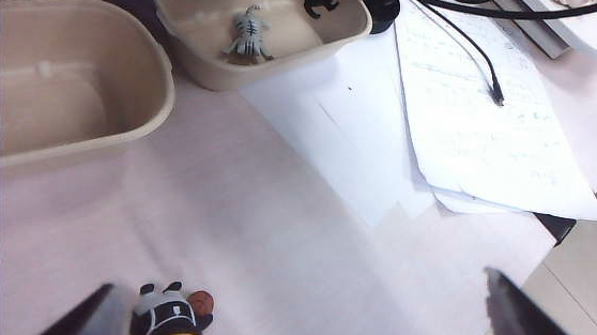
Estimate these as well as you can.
> Relative to the gripper, how far over to the left or right is the black cap at (x=170, y=320)? Reply in plain English.
8.1 cm left or so.
> How far must you still advance to be level with the black cap at (x=170, y=320)? Reply in plain English.
9.4 cm in the pointing direction.
